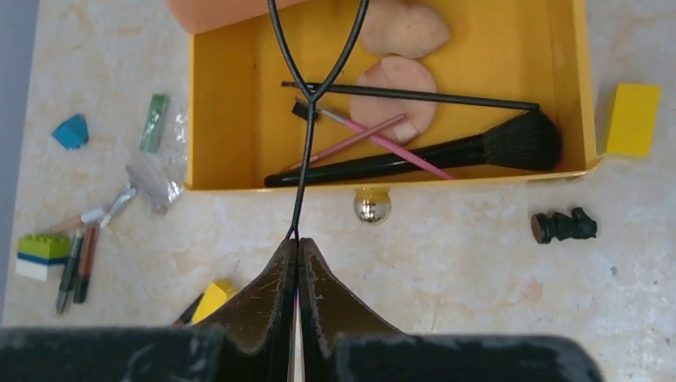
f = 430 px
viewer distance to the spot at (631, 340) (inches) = 12.7
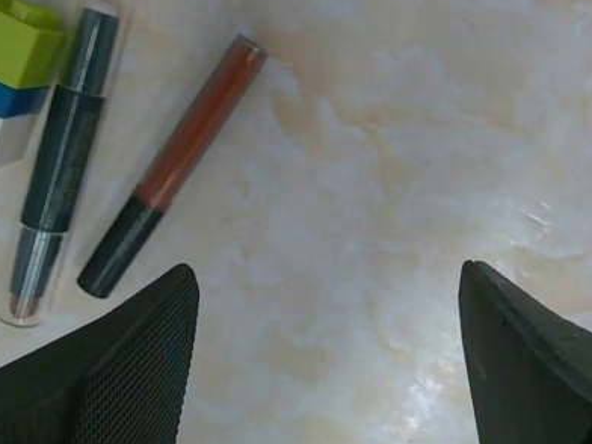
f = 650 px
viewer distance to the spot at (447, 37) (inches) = 8.8
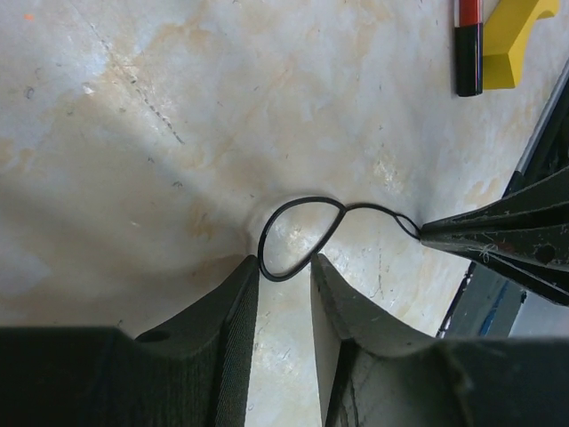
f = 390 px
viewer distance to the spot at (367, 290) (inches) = 8.2
